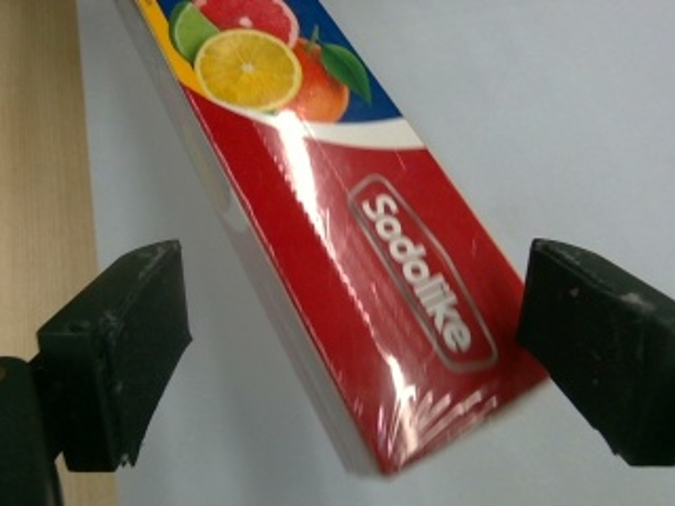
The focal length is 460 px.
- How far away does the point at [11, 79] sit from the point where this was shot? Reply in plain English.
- Its depth is about 279 millimetres.
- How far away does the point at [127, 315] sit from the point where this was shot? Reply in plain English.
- Its depth is about 71 millimetres.
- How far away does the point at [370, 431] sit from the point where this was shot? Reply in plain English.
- Its depth is about 107 millimetres.
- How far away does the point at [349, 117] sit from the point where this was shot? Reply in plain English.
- Its depth is about 136 millimetres.
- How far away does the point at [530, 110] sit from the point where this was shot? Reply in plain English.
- Its depth is about 282 millimetres.
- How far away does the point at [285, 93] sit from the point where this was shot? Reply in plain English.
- Its depth is about 137 millimetres.
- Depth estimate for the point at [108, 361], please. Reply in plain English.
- 66 millimetres from the camera.
